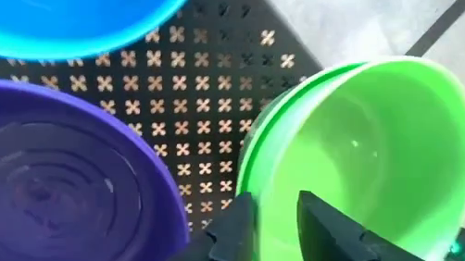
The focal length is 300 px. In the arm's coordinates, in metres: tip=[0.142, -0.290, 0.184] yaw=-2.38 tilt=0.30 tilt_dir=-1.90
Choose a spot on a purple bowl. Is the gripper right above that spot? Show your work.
Purple bowl: at (49, 189)
Where the gripper would land: (237, 160)
Error right in the image ≈ -0.095 m
Error up in the image ≈ -0.007 m
Image right, in the arm's axes = (cos(yaw), sin(yaw)) = (cos(-2.38), sin(-2.38)) = (-0.724, -0.690)
Image up, in the arm's axes = (-sin(yaw), cos(yaw)) = (0.690, -0.724)
Move = error right * image right + error up * image up = -0.095 * (-0.724, -0.690) + (-0.007) * (0.690, -0.724) = (0.064, 0.071) m
New position = tip + move = (0.142, -0.290) + (0.064, 0.071) = (0.206, -0.219) m
Length of the move = sqrt(0.064^2 + 0.071^2) = 0.096 m
Lined up (within 0.02 m)? 0.096 >= 0.02, so no
